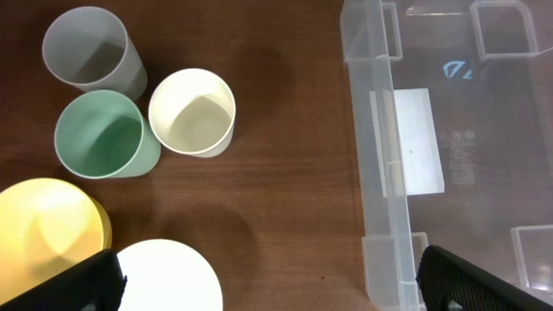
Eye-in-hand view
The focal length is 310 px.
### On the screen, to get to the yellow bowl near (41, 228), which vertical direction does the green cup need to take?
down

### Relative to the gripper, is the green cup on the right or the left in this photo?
left

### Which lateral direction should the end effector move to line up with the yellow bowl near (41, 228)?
left

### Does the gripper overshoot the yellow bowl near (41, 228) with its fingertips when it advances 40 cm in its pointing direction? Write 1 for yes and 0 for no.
1

